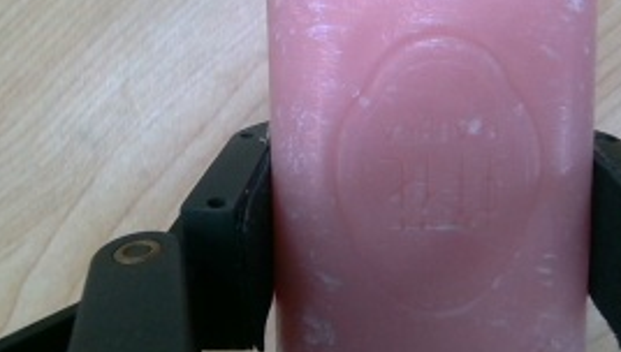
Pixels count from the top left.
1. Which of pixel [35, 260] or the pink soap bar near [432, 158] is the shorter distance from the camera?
That would be the pink soap bar near [432, 158].
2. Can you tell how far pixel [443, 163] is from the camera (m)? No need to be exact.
Somewhere near 0.06 m.
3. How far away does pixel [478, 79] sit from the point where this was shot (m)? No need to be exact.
Pixel [478, 79] sits about 0.06 m away.
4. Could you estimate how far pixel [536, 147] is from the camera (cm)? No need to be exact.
It's roughly 6 cm from the lens.
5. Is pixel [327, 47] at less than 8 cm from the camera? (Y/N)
Y
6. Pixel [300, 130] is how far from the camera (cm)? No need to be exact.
7 cm or so.
